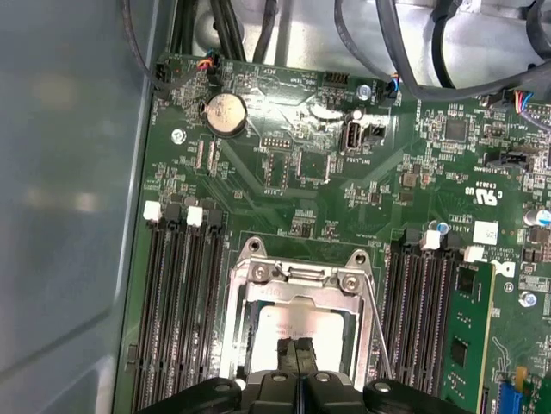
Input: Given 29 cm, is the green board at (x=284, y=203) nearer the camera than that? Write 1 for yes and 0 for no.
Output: 1
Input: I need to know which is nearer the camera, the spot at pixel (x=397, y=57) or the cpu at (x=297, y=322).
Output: spot at pixel (x=397, y=57)
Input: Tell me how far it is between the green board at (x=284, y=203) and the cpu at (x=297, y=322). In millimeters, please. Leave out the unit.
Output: 60
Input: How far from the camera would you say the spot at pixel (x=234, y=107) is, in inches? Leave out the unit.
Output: 6.8
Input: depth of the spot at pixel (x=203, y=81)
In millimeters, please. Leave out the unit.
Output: 180
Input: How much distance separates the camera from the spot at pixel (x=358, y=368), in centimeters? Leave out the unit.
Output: 17.6
